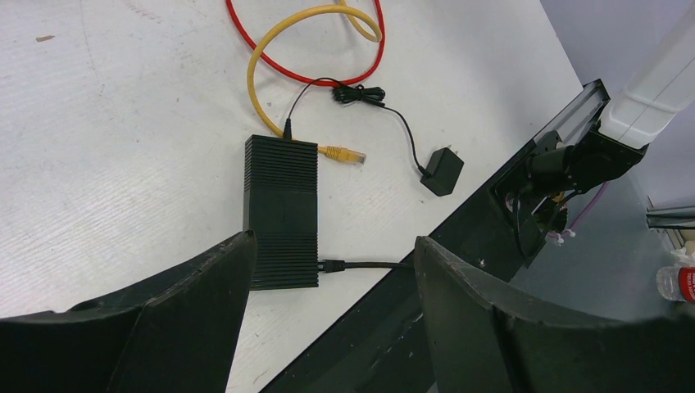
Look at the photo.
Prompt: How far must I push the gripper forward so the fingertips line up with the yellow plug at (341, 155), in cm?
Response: 19.7 centimeters.

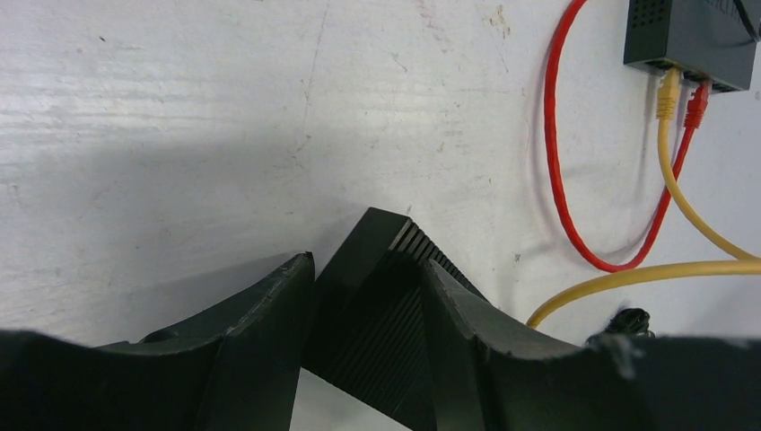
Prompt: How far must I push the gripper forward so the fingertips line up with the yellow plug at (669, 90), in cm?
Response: 16.2 centimeters.

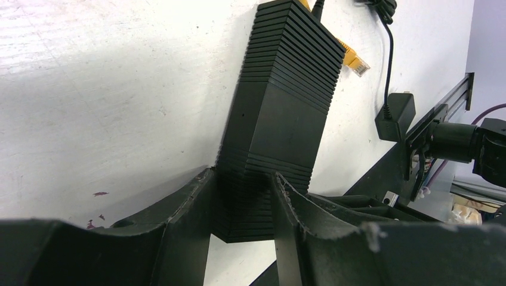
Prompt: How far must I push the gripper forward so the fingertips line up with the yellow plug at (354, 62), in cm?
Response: 11.4 centimeters.

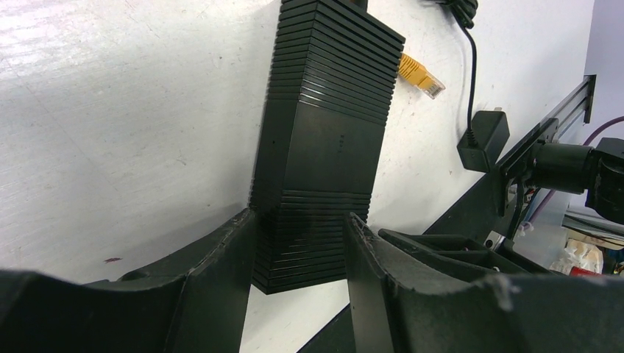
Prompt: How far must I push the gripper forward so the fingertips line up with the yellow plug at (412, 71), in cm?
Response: 10.8 centimeters.

